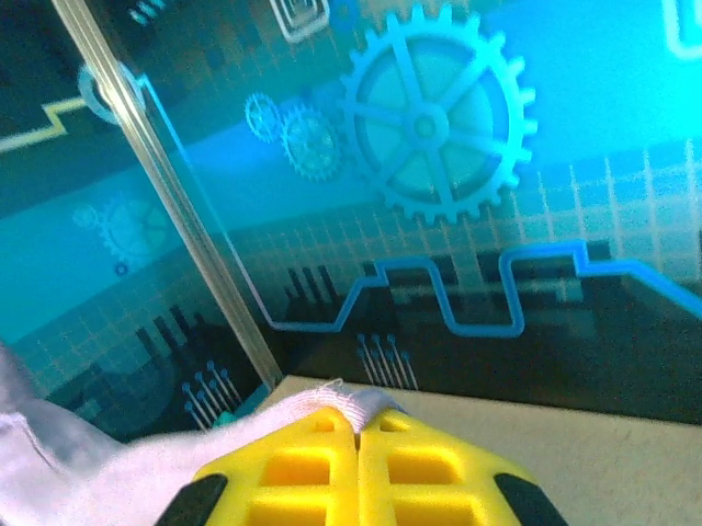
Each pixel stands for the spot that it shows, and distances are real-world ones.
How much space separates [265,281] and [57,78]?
1.802 ft

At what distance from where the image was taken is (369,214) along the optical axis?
71.1 cm

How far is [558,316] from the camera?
2.023 feet

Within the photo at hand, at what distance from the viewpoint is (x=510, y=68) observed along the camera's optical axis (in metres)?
0.494

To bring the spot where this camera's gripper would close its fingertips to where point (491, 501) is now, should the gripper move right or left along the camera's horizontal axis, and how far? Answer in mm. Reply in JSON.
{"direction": "right", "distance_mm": 17}

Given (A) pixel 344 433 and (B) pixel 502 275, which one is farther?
(B) pixel 502 275

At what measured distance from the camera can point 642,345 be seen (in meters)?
0.571

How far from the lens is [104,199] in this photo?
2.769 feet

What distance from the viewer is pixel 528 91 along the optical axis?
1.627 ft

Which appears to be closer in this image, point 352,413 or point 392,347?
point 352,413

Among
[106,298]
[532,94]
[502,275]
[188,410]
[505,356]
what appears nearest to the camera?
[532,94]

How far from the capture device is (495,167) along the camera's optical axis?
0.561 meters

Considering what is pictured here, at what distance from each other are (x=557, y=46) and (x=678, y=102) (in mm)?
133

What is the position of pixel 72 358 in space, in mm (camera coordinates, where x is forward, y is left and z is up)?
(784, 515, -169)

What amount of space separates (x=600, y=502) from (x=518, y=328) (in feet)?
0.807

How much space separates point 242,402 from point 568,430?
0.736 metres

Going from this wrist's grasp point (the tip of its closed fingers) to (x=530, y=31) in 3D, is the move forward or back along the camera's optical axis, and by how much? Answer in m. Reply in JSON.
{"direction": "forward", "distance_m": 0.372}

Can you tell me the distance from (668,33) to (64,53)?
95.3cm

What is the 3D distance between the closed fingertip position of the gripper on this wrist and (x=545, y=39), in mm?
509

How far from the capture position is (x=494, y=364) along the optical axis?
0.724 m

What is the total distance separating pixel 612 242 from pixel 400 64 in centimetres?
35.2

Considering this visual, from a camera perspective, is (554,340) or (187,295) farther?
(187,295)

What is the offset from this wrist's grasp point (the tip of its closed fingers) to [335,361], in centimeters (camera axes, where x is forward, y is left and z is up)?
(86.9, 4.1, -17.5)

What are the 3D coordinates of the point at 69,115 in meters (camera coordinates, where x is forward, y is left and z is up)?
(0.804, 0.536, 0.288)

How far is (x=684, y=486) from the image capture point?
20.54 inches

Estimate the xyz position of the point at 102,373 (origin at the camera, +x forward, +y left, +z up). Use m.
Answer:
(0.821, 0.482, -0.204)

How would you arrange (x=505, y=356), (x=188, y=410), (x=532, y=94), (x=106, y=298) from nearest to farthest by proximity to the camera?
1. (x=532, y=94)
2. (x=505, y=356)
3. (x=106, y=298)
4. (x=188, y=410)
